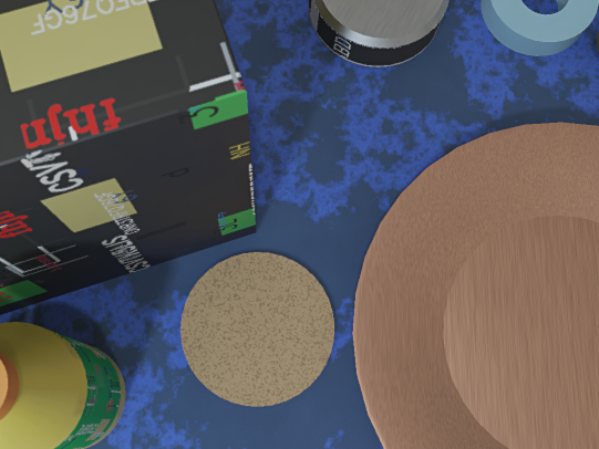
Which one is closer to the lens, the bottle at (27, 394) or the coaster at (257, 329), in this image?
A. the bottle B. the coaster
A
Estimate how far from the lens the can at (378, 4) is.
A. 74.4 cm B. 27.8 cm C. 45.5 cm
C
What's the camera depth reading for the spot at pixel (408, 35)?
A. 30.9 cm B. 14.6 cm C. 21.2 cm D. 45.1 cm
D
